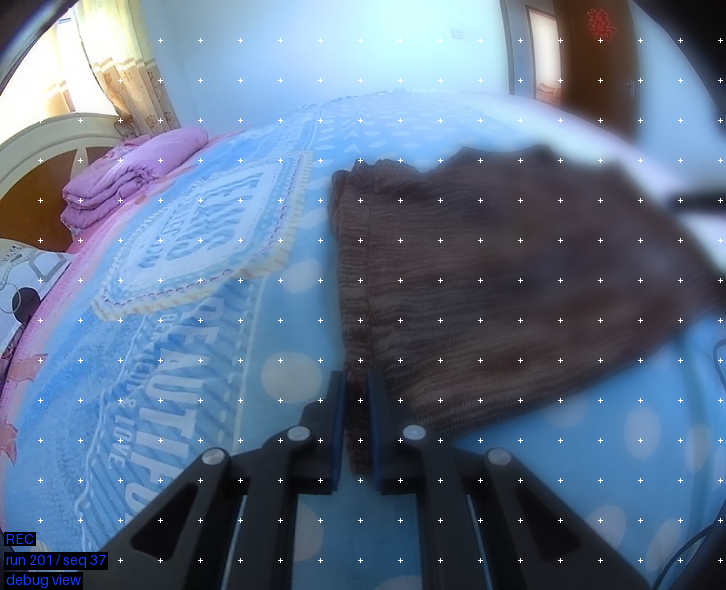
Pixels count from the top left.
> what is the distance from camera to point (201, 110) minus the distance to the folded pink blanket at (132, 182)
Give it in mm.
932
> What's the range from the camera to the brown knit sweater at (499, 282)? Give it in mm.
141
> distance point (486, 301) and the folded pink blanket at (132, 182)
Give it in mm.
911
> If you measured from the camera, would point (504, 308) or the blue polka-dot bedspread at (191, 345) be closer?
point (504, 308)
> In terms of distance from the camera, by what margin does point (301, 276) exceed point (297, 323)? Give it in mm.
26
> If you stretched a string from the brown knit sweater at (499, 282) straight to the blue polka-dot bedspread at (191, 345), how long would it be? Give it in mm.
189
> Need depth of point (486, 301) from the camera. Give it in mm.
137
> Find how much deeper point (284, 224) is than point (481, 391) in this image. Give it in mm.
125
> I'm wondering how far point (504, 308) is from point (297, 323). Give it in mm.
113
